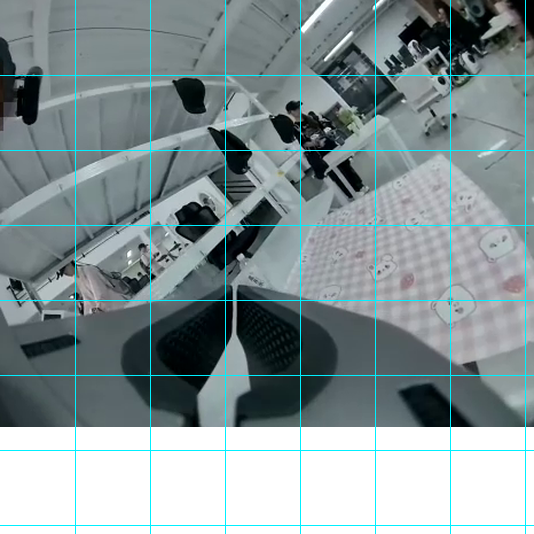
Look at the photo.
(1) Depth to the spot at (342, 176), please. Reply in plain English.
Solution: That's 208.5 cm.
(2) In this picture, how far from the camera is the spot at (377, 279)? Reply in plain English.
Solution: 43.0 cm from the camera.
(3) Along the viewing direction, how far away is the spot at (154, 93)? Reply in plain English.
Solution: It's roughly 73.4 cm from the lens.
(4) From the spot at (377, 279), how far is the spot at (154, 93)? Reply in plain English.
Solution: They're about 131.4 cm apart.
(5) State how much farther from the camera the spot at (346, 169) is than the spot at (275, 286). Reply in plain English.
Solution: 148.1 cm.
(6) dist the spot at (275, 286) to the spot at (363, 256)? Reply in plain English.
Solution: Roughly 36.8 cm.
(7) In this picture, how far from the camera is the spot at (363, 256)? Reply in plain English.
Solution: Roughly 54.0 cm from the viewpoint.
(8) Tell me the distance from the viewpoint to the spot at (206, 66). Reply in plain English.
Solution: 179.6 cm from the camera.
